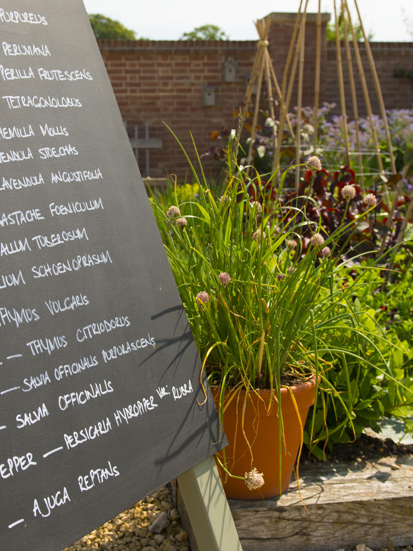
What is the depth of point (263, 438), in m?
1.61
